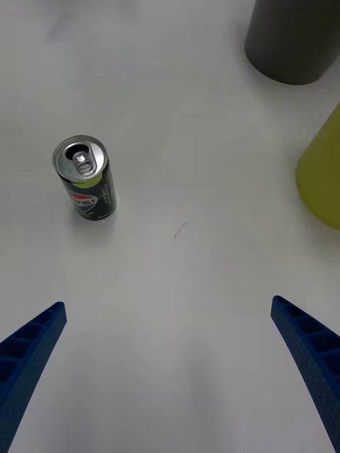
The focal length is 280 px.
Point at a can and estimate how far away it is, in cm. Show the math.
Pixel: (85, 170)
Opposite edges: (65, 188), (109, 166)
Span in the image = sqrt((109 - 65)^2 + (188 - 166)^2) = 49 px
Physical span ≈ 4.9 cm
Distance from the camera = focal length * physical span / span in the image = 280 * 4.9 / 49 = 28.0 cm
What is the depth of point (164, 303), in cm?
32.3
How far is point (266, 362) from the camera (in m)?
0.31
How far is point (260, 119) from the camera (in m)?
0.44
